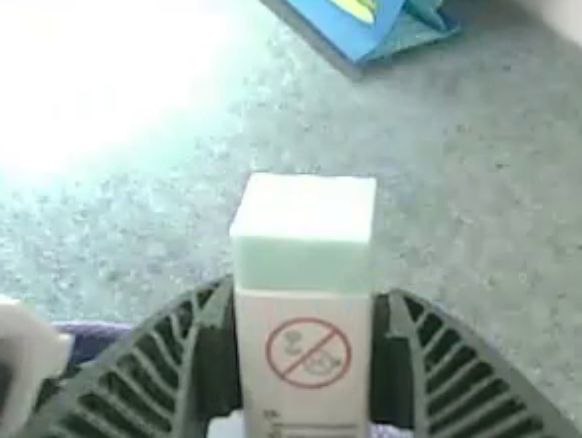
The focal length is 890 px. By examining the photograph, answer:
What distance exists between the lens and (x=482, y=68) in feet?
1.748

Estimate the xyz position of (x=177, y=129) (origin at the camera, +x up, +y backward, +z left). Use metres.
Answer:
(0.050, -0.504, 0.063)

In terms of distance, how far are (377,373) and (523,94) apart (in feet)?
1.382

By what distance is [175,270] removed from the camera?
0.436m

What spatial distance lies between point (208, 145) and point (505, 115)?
17.0 cm

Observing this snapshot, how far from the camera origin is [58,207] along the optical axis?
468 millimetres

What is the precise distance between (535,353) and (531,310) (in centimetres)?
2.4

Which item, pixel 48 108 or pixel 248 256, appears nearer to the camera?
pixel 248 256

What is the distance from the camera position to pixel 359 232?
0.112 metres

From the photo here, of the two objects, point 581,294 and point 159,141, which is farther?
point 159,141

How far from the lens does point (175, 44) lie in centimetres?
55.8

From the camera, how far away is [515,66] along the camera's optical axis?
53.3cm

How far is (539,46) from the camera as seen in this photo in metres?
0.546

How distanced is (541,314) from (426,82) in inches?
6.89

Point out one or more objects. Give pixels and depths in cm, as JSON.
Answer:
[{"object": "eraser", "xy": [307, 427], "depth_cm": 12.8}]

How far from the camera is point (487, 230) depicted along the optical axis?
44.3 cm

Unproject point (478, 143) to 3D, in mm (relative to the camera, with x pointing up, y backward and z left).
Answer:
(41, -487, -104)

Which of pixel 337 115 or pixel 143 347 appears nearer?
pixel 143 347
